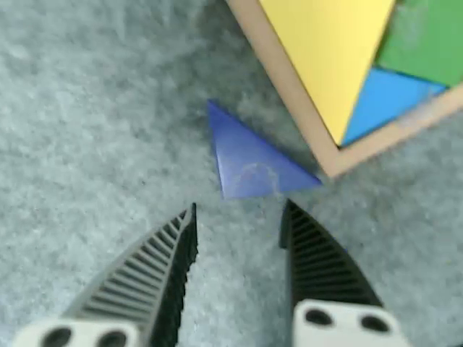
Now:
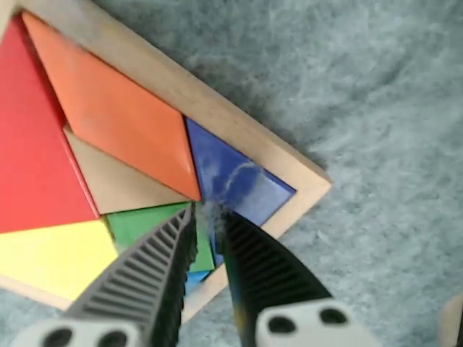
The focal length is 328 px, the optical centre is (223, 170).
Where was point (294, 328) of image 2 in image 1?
on the gripper
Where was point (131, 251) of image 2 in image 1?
on the gripper
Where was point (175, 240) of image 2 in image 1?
on the gripper
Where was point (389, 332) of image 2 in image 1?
out of view
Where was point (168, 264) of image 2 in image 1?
on the gripper
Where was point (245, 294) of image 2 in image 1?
on the gripper
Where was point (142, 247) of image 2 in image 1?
on the gripper
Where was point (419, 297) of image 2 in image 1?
out of view
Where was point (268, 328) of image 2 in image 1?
on the gripper
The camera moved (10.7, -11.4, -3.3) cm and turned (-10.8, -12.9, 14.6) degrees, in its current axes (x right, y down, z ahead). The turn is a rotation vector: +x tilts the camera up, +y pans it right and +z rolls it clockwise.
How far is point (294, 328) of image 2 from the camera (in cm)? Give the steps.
In image 1: it moves with the camera, so can't triangulate
Depth ≈ 7.1 cm
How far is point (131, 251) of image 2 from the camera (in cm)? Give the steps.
In image 1: it moves with the camera, so can't triangulate
Depth ≈ 9.8 cm
